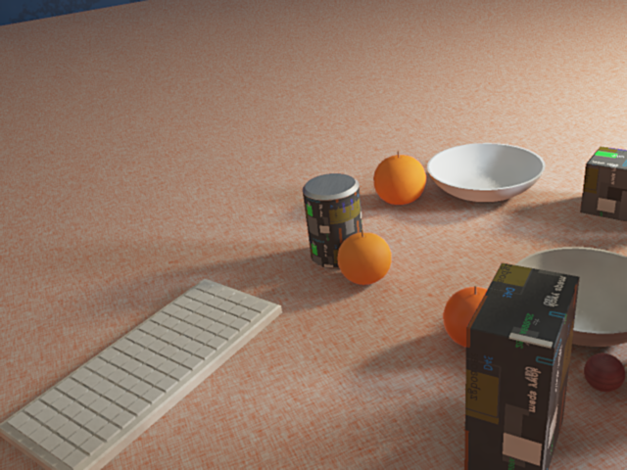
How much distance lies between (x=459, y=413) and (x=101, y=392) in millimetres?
365

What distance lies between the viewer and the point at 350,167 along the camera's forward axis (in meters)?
1.14

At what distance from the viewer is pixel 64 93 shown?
5.888ft

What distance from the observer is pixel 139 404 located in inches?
25.24

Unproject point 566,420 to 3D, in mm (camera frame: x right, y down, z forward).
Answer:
(233, 171, 587)

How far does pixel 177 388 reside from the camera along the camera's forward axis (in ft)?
2.17

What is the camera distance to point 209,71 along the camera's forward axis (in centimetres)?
182.9

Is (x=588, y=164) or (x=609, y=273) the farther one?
(x=588, y=164)

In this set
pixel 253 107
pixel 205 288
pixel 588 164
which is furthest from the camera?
pixel 253 107

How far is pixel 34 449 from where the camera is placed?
23.91 inches

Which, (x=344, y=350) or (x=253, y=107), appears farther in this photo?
(x=253, y=107)

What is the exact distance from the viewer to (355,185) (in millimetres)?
816

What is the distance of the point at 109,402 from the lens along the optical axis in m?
0.65

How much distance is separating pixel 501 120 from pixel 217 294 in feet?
2.40

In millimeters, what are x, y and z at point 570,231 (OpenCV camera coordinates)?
(351, -5, 870)

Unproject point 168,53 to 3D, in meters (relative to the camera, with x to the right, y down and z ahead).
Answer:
(-0.478, -0.597, 2.097)

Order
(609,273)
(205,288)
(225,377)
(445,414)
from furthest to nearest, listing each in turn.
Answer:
(205,288) → (609,273) → (225,377) → (445,414)

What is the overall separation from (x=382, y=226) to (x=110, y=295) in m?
0.39

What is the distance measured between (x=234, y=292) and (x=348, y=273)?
144mm

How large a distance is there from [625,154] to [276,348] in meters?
0.56

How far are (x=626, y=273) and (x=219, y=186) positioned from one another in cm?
67.0

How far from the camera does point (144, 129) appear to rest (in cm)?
144.2
